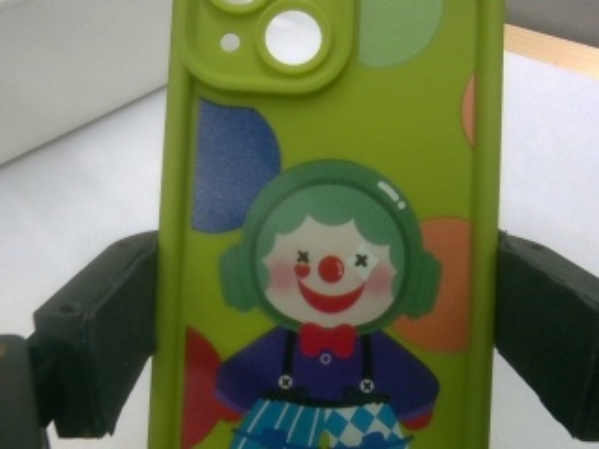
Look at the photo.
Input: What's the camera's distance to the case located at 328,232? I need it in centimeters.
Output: About 8 cm.
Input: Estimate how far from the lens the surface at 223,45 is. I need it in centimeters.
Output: About 8 cm.
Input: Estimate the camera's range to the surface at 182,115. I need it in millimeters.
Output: About 81 mm.
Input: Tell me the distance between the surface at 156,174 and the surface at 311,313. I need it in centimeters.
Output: About 21 cm.
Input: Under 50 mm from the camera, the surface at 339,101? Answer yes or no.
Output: No.
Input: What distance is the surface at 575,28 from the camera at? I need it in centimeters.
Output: About 175 cm.
